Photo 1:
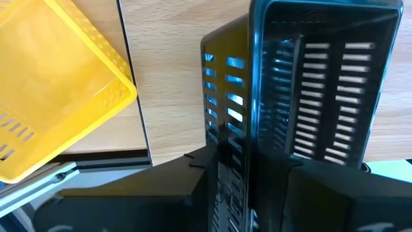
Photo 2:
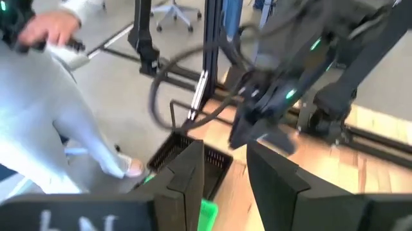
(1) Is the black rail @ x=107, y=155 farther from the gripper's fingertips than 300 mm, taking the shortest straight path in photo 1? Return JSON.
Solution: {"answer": false}
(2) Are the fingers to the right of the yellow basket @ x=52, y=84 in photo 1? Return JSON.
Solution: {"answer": true}
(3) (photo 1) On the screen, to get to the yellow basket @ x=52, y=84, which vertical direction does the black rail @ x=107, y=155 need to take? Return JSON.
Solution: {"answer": "up"}
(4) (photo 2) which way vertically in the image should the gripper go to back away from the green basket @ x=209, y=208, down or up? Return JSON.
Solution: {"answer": "up"}
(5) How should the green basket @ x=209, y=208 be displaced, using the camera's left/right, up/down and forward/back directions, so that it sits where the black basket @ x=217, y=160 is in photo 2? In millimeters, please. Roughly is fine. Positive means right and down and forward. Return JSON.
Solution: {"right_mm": 21, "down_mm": -74, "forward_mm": 90}
